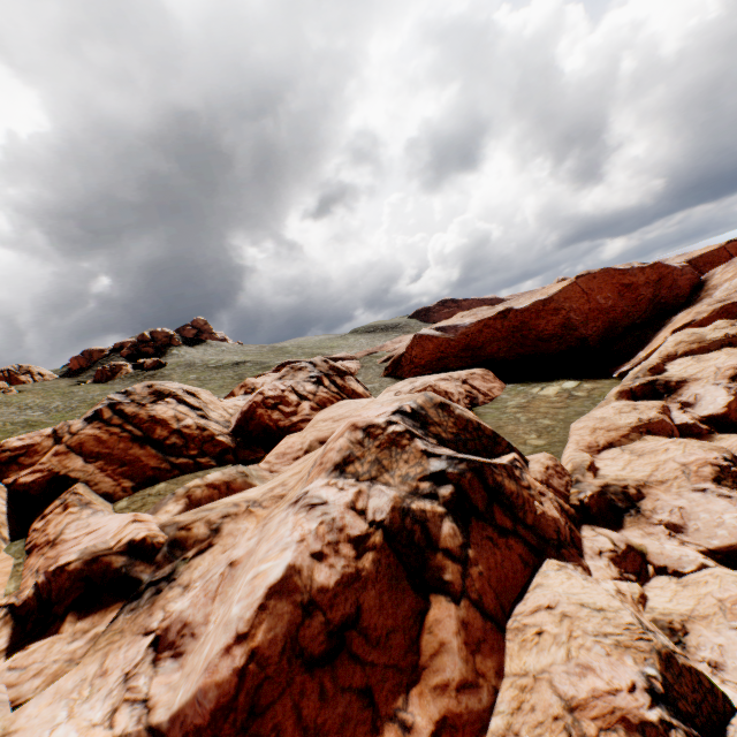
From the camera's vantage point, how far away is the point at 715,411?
2092cm

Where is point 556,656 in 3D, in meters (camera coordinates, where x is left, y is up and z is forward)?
(-4.12, -6.31, 8.06)

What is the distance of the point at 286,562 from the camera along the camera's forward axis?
870cm

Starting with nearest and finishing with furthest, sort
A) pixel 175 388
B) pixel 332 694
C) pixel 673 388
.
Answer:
1. pixel 332 694
2. pixel 673 388
3. pixel 175 388

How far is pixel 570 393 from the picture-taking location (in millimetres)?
32406

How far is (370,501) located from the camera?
11.7 meters

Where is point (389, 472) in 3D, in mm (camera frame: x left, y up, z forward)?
(-737, -3606, 12750)

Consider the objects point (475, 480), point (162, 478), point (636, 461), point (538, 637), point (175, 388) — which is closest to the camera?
point (538, 637)

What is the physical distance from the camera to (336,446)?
1466cm

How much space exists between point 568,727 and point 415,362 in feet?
133

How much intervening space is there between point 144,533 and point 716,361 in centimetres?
3377

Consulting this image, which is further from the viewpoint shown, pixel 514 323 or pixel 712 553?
pixel 514 323

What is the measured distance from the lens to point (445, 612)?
9.20m

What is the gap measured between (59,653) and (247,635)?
10031 millimetres

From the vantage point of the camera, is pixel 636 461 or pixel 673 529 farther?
pixel 636 461

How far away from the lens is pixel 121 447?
27.2m

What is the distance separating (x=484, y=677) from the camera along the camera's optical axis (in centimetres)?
839

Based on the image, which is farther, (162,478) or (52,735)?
(162,478)

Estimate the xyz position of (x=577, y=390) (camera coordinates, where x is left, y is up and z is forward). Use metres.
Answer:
(-18.50, -1.99, 32.62)

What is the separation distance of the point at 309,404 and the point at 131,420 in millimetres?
13957

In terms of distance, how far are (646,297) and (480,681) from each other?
170 feet

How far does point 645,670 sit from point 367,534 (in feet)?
21.2

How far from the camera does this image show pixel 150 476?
86.9ft
